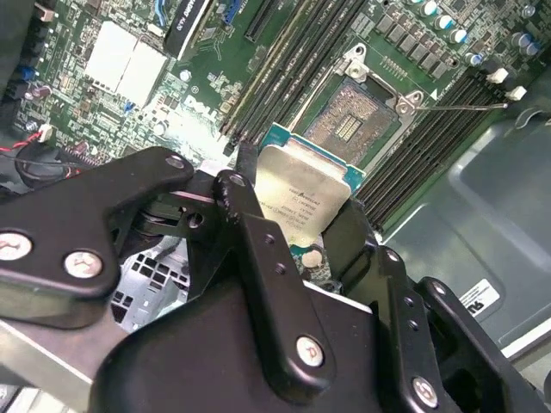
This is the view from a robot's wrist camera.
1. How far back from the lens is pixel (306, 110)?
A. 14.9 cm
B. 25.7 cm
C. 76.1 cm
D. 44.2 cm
B
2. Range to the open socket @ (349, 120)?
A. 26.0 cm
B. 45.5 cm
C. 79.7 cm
A
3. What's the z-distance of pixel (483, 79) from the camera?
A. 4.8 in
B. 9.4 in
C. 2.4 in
B
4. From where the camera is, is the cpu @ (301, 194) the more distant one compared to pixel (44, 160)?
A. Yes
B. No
B
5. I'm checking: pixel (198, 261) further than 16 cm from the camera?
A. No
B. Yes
A
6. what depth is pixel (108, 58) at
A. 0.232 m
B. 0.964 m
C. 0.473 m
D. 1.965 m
A
